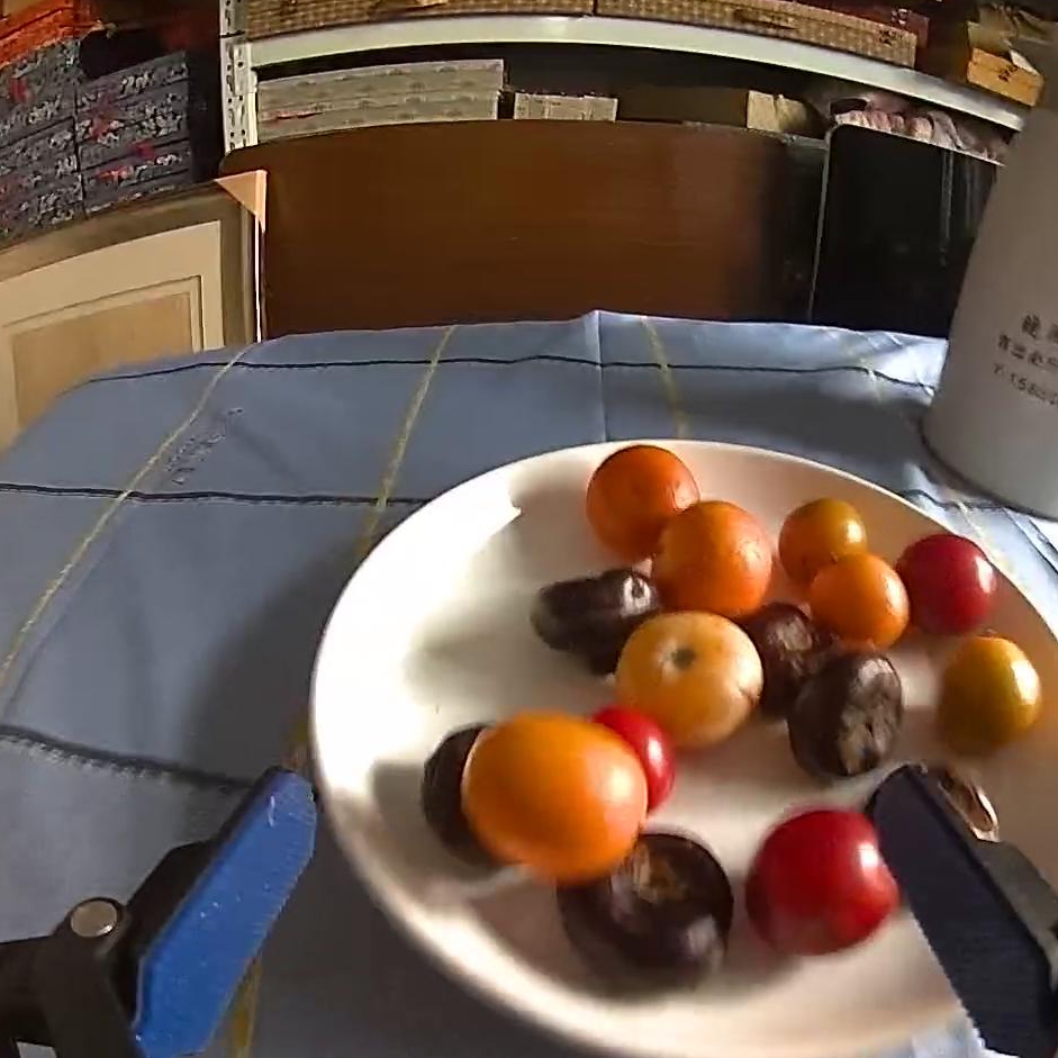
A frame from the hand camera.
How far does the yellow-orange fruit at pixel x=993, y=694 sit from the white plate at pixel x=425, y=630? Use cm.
19.5 cm

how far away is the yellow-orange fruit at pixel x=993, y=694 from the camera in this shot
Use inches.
7.7 in

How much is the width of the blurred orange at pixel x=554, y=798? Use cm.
4.1 cm

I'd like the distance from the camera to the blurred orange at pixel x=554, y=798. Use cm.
13.8 cm

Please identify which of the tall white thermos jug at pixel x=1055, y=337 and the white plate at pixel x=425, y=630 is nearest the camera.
the white plate

